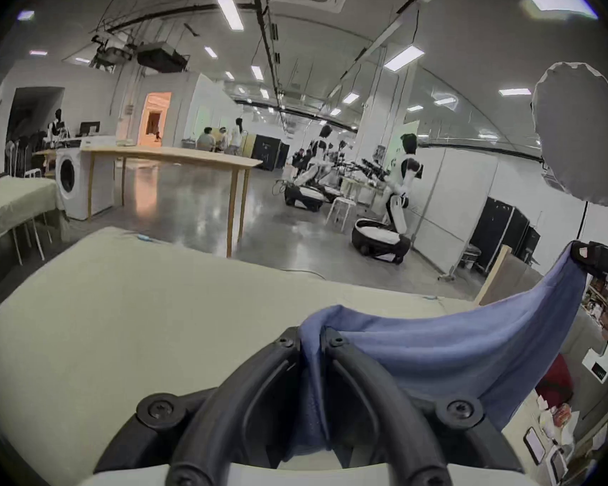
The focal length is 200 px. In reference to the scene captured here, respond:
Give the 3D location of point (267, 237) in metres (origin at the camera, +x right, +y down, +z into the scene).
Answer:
(-0.395, -0.059, 2.166)

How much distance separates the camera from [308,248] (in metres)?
2.153

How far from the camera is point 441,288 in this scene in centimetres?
201.1

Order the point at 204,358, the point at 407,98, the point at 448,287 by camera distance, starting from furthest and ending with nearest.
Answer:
the point at 407,98, the point at 448,287, the point at 204,358

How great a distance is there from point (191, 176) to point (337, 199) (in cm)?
362.3

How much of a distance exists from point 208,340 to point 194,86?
23.209 feet

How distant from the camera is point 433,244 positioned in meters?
2.617

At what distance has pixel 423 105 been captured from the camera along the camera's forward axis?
571.4 cm

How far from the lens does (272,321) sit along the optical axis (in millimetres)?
503

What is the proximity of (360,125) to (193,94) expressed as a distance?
5.197m

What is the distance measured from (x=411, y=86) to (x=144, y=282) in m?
6.897

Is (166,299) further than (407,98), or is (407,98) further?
(407,98)

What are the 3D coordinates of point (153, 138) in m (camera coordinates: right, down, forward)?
(-5.126, -3.508, 5.010)

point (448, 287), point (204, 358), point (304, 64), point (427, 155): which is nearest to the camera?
point (204, 358)

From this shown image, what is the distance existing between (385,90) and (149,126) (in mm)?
7589

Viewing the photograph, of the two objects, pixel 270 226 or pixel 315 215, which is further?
pixel 315 215

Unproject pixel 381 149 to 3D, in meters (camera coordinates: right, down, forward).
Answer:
(2.067, -2.510, 4.804)

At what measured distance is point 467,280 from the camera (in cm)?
249.0

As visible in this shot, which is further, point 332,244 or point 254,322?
point 332,244

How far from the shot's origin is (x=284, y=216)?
295.5cm

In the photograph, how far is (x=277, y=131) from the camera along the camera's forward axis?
6.947 m

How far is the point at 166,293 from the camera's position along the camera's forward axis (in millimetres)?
466

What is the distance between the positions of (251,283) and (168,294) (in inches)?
10.35
